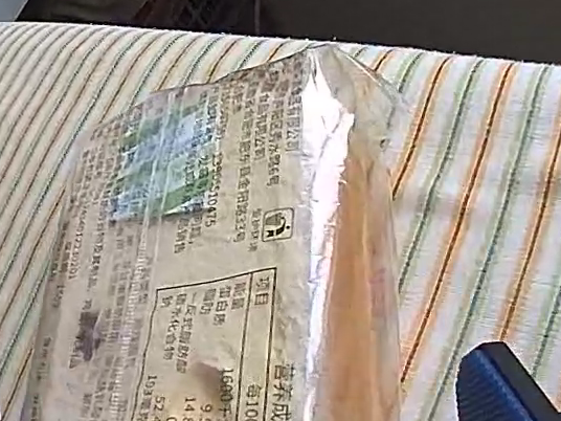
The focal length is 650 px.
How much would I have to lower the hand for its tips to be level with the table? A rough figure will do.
3 cm.

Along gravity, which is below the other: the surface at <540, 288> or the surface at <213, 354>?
The surface at <540, 288>.

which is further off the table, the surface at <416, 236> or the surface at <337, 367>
The surface at <337, 367>.

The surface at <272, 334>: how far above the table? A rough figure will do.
4 cm.

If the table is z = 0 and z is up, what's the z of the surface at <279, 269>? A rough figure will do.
4 cm.

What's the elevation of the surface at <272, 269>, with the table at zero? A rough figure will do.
4 cm.

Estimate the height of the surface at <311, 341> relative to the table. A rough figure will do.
4 cm.

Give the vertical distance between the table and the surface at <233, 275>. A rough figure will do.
4 cm.

